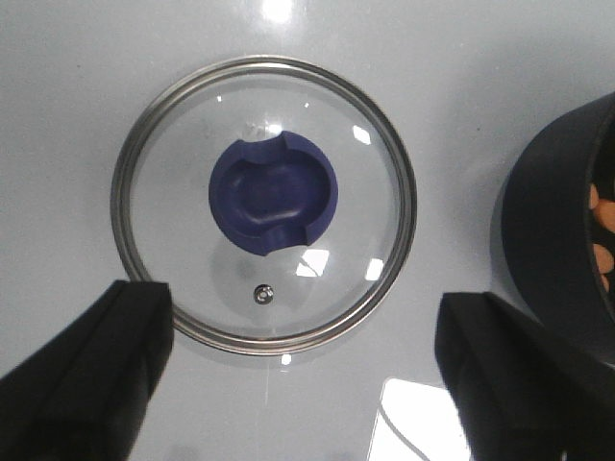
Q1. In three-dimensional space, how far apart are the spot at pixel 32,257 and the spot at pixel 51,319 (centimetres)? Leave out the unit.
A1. 3.5

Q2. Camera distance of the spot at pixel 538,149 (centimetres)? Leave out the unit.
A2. 26.8

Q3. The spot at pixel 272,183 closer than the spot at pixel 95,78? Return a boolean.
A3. true

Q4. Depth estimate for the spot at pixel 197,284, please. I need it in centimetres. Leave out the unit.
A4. 26.5

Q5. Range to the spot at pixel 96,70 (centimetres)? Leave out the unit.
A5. 27.1

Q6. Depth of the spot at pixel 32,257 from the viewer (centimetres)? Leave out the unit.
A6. 25.8

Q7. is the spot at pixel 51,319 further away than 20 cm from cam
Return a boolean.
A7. true

